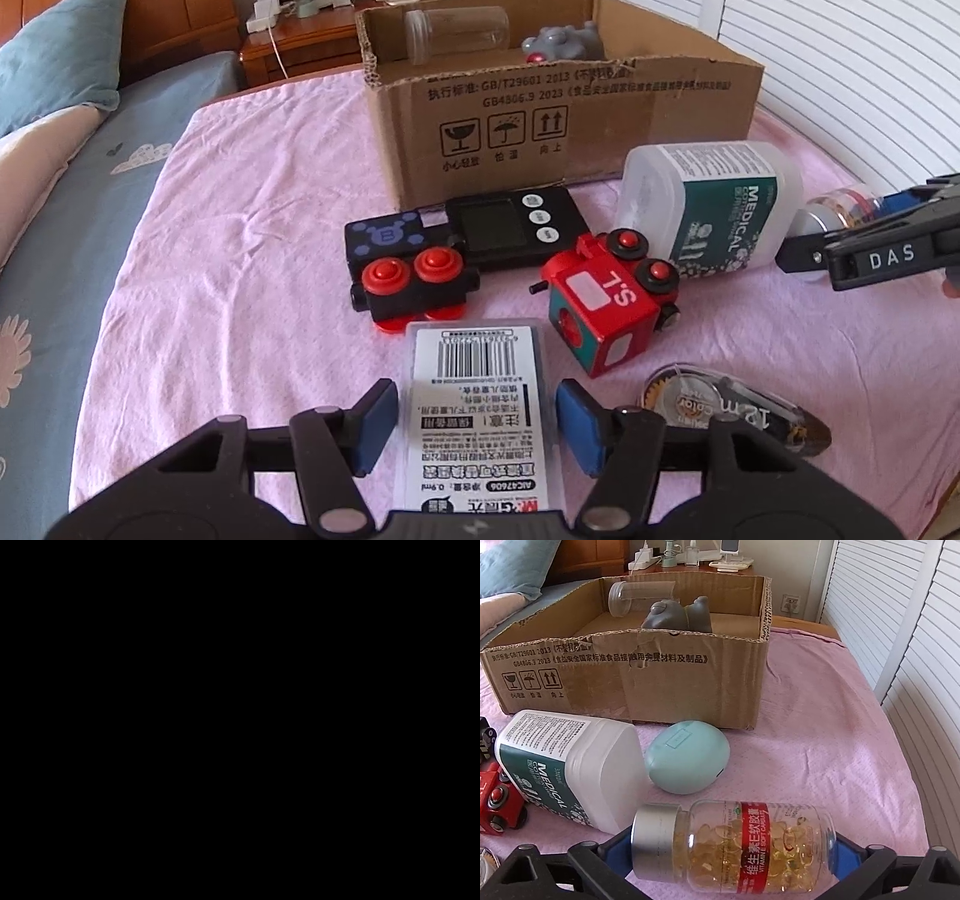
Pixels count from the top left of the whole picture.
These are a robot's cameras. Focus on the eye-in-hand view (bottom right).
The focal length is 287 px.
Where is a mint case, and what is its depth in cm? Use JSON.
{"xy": [689, 762], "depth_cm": 17.5}
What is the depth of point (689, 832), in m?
0.104
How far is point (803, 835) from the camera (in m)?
0.106
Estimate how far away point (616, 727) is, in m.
0.129
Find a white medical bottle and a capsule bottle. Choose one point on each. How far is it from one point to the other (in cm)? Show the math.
White medical bottle: at (570, 764), depth ≈ 11.5 cm
Capsule bottle: at (743, 847), depth ≈ 10.2 cm
Gap in the image plane ≈ 8.4 cm
Depth gap = 11.5 - 10.2 = 1.3 cm
Straight-line distance = sqrt(gap in the image plane^2 + depth gap^2) = sqrt(8.4^2 + 1.3^2) = 8.5 cm
